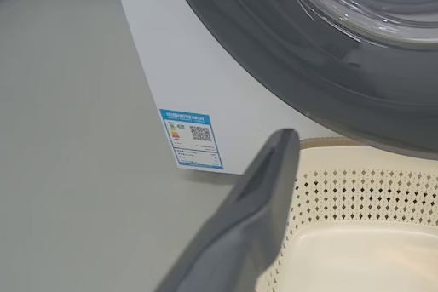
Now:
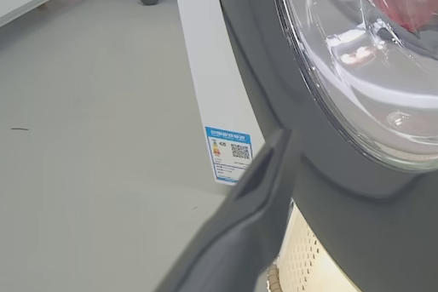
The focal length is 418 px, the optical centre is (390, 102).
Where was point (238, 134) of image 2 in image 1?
[196, 114]
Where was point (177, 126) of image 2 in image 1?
[136, 111]
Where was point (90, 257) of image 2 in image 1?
[48, 255]
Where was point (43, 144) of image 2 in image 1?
out of view
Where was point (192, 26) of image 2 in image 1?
[134, 0]
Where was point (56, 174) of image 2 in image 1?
[7, 170]
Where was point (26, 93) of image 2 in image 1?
out of view
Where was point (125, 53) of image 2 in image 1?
[77, 36]
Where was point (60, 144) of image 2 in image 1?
[9, 137]
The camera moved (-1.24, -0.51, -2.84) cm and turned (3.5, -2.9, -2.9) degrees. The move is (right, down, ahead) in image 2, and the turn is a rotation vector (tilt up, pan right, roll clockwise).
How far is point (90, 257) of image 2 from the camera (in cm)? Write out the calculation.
Match in image 1: (48, 255)
Lens distortion: too large to triangulate
Depth by eye ~ 54.1 cm
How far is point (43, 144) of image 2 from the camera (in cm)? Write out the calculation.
Match in image 1: out of view, so can't triangulate
Depth by eye ~ 69.7 cm
